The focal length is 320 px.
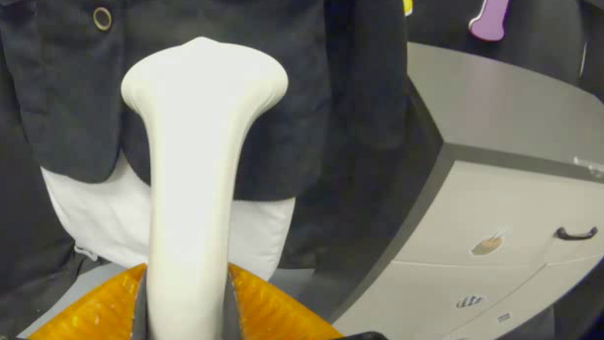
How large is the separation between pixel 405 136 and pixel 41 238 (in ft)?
4.555

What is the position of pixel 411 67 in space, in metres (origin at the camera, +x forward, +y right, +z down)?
(0.345, 0.139, -0.129)

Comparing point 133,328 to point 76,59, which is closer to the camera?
point 133,328

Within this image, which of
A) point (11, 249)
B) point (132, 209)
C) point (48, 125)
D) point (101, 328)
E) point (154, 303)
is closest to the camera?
point (101, 328)

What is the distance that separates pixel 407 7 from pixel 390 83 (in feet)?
1.384

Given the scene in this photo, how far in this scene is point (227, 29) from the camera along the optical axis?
213 mm

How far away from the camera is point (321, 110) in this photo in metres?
0.264

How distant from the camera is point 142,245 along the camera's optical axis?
1.201 feet

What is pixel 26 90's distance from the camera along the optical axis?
22.4 centimetres

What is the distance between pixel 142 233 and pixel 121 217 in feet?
0.116

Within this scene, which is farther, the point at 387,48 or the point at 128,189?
the point at 128,189

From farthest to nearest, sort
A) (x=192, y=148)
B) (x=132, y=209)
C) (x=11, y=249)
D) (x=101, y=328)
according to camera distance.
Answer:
(x=11, y=249), (x=132, y=209), (x=192, y=148), (x=101, y=328)

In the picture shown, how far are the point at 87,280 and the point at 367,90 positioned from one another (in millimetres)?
1698

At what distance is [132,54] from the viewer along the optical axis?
0.219 m

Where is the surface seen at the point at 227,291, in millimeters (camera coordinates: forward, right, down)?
(116, -25, 55)

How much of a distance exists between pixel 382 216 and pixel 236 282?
25.0 cm

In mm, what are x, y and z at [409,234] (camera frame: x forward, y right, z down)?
(293, 110, 72)

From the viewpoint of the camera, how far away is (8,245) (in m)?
0.797

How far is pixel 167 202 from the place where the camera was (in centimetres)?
11.9

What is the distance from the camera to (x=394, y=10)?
0.233m

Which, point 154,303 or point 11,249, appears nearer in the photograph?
point 154,303

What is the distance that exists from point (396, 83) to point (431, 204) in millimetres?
121

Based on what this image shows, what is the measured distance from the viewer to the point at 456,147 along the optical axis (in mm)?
220
